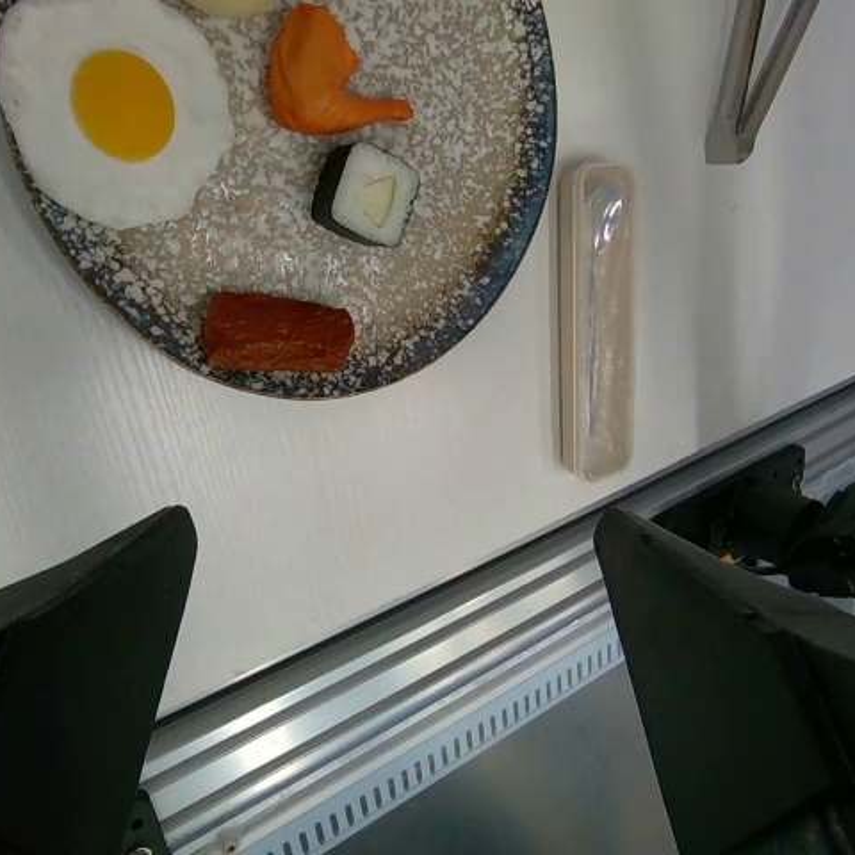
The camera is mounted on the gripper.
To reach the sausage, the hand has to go left.
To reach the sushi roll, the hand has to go left.
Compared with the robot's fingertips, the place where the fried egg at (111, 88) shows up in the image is higher.
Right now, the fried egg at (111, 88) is 22 cm from the gripper tips.
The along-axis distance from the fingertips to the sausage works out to 15 cm.
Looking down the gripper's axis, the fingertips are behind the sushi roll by 21 cm.
